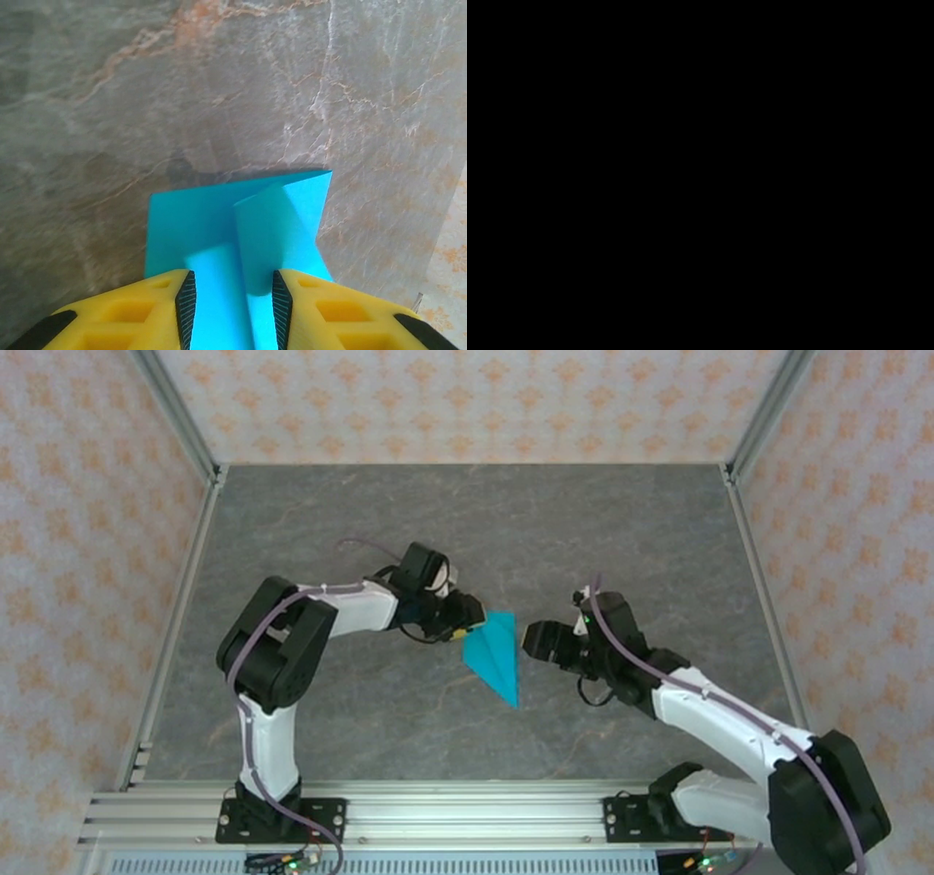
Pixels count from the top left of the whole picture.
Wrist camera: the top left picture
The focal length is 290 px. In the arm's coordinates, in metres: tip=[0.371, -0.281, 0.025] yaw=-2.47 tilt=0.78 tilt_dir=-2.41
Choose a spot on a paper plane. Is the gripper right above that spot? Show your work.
Paper plane: pixel (197, 226)
Going straight down, the gripper lands at: (219, 271)
Offset right in the image ~ -0.006 m
Offset up in the image ~ 0.020 m
Image right, in the arm's axes = (cos(yaw), sin(yaw)) = (cos(-2.47), sin(-2.47)) = (-0.783, -0.622)
Image up, in the arm's axes = (-sin(yaw), cos(yaw)) = (0.622, -0.783)
Move = offset right * image right + offset up * image up = -0.006 * (-0.783, -0.622) + 0.020 * (0.622, -0.783) = (0.017, -0.012) m
Goal = tip + move = (0.371, -0.281) + (0.017, -0.012) = (0.388, -0.293) m
Distance to move = sqrt(0.017**2 + (-0.012)**2) = 0.021 m
Lined up (within 0.02 m)? 0.021 >= 0.02, so no
